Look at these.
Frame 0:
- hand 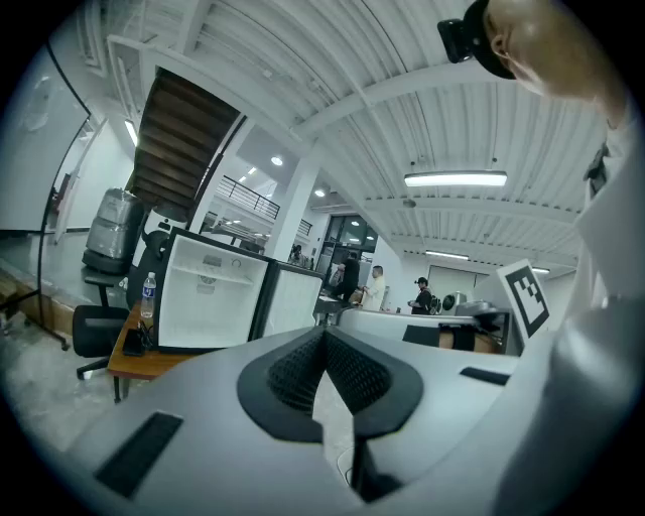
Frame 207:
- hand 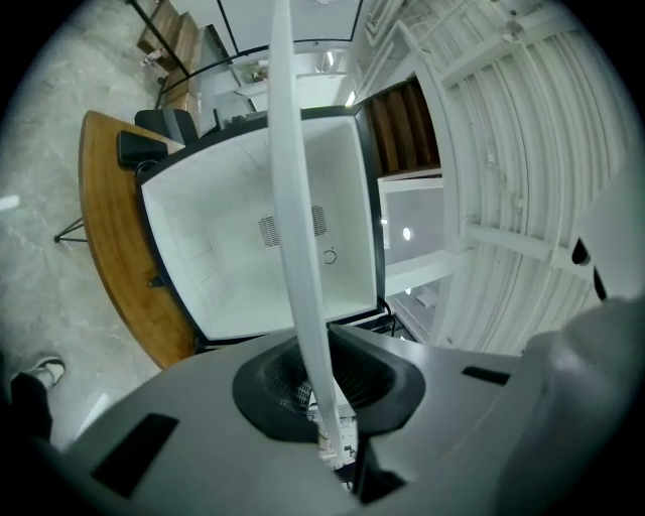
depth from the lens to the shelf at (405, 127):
4.8 ft
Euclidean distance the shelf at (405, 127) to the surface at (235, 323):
8.1 ft
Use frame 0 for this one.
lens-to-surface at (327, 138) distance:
5.5 ft
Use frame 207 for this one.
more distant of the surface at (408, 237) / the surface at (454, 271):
the surface at (408, 237)
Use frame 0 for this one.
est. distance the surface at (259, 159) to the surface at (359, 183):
15.2 ft
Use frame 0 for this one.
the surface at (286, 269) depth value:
2.3 ft
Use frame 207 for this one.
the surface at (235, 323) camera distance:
1.1 ft
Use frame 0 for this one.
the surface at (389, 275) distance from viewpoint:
16.9 ft
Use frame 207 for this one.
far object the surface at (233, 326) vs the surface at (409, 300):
the surface at (409, 300)
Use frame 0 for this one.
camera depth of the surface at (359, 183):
8.2 ft
